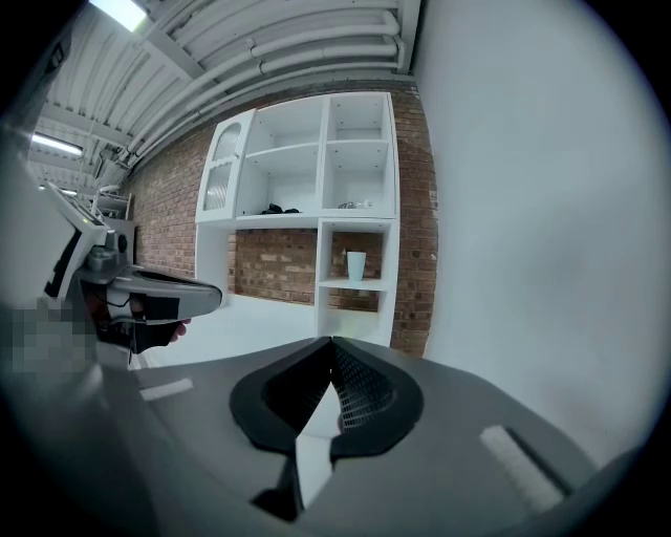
The depth of the brick wall at pixel (273,269) is 984 mm.
The real-world distance between the spot at pixel (230,145) and the brick wall at pixel (273,269) is approximately 783 mm.
The depth of the spot at pixel (291,253) is 960 mm.
The Euclidean distance from the spot at pixel (291,124) to the spot at pixel (452,216) measures 1061 mm.
The distance between the lens and the spot at pixel (452,216) is 693 mm.
The vector from the spot at pixel (291,253) to the spot at pixel (446,257) has a length of 889 mm.
